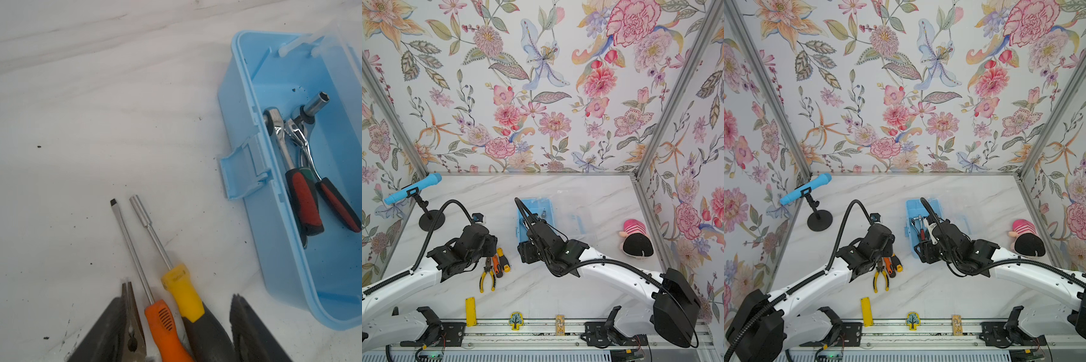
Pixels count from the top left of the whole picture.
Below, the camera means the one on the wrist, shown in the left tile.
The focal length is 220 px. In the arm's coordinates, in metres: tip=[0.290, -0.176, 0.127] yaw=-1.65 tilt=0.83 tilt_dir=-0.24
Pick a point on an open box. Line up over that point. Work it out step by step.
Open box: at (264, 228)
Going straight down, the gripper lands at: (155, 291)
Error right in the image ≈ 0.100 m
Error up in the image ≈ 0.052 m
Image right, in the arm's axes = (cos(yaw), sin(yaw)) = (cos(-1.65), sin(-1.65)) = (-0.079, -0.997)
Image up, in the arm's axes = (-sin(yaw), cos(yaw)) = (0.997, -0.079)
Move = error right · image right + error up · image up = 0.100 · (-0.079, -0.997) + 0.052 · (0.997, -0.079) = (0.044, -0.104) m
Goal = tip + move = (0.290, -0.176) + (0.044, -0.104) = (0.334, -0.280) m
Distance to move = √(0.044² + (-0.104)²) = 0.113 m
Lined up already (within 0.02 m)? 0.113 ≥ 0.02, so no
